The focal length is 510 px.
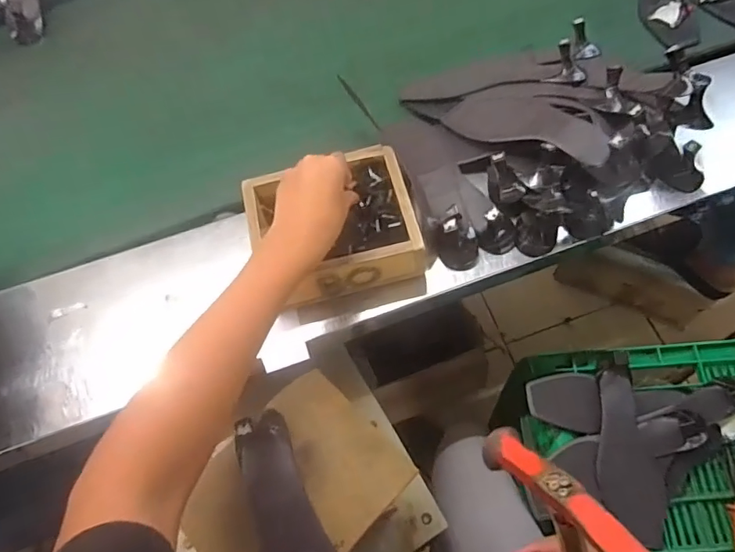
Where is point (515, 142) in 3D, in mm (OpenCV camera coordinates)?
(183, -161, 605)

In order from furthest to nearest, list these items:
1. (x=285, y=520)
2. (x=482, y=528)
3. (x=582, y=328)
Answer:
(x=582, y=328)
(x=482, y=528)
(x=285, y=520)

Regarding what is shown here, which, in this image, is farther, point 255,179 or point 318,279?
point 255,179

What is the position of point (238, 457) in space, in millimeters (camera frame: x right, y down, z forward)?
(-116, 168, 475)

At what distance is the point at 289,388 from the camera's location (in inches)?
20.23

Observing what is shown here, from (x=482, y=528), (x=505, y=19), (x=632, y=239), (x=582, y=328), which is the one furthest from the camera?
(x=582, y=328)

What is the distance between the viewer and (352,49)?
2.659 ft

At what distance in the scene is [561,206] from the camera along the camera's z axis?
1.811 ft

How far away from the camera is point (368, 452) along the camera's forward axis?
0.47 m

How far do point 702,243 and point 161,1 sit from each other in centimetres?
110.9

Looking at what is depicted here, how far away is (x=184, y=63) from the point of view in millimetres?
886

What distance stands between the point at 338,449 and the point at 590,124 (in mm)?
447

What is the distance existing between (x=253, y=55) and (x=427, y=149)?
1.317ft

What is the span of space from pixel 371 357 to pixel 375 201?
69.0 centimetres

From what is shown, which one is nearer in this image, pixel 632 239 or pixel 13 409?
pixel 13 409

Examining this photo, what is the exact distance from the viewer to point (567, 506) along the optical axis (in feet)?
1.07

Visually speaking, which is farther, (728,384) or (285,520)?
(728,384)

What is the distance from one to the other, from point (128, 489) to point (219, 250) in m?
0.35

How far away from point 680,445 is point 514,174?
0.42 m

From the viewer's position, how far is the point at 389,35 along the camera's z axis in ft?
2.62

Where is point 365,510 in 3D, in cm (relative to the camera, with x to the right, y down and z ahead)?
(0.1, 20.9, 44.8)

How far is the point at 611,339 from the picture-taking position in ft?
4.33

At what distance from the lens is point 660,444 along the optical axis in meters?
0.64
